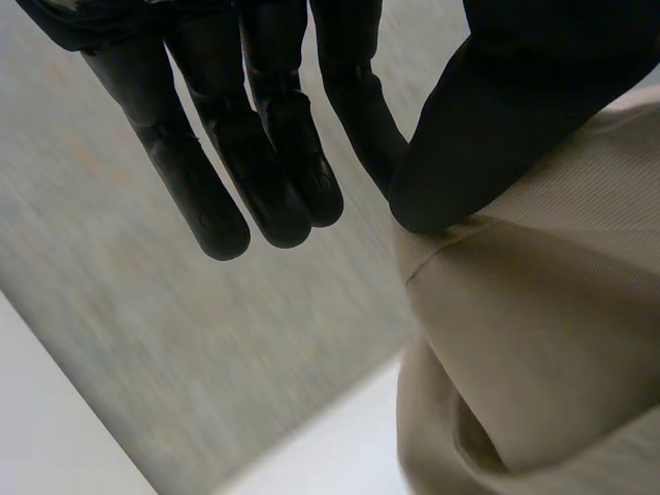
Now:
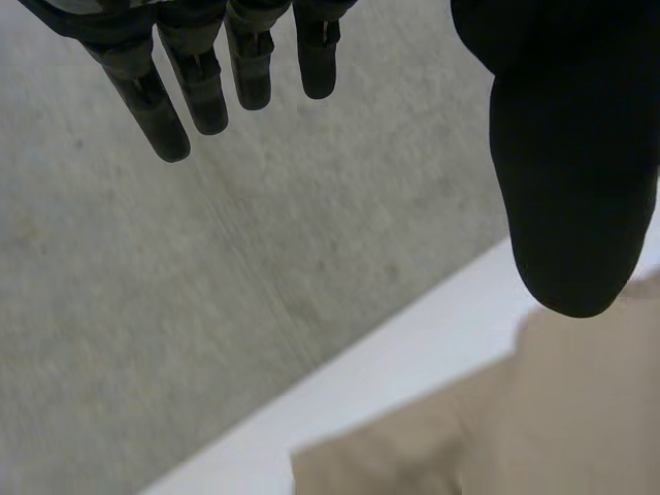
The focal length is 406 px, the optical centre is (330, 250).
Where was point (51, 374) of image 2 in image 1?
[228, 333]
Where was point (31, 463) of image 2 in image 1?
[222, 402]
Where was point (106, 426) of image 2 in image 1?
[273, 374]
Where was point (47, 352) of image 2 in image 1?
[224, 315]
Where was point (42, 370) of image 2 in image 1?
[222, 330]
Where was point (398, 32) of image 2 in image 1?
out of view
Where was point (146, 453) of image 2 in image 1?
[306, 396]
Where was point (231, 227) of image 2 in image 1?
[358, 201]
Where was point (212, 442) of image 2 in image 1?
[358, 387]
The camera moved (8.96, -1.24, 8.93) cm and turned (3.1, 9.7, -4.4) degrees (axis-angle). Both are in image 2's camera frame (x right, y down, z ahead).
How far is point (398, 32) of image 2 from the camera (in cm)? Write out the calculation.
In image 1: out of view, so can't triangulate
Depth by eye: about 76.3 cm
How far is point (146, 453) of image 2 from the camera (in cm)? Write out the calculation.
In image 1: (306, 396)
Lens distortion: small
With the camera's turn undone = (306, 396) rotated by (-3.1, -9.7, 4.4) degrees = (222, 421)
Disparity in x = 222 - 146 = 76 px
Pixels from centre = 222 - 330 = -108 px
Depth = (focal length * move right - pixels from centre * move ahead) / disparity = (406 * 8.96 - (-108) * 8.93) / 76 = (3637.76 - (-964.44)) / 76 = 4602.2 / 76 = 60.6 cm
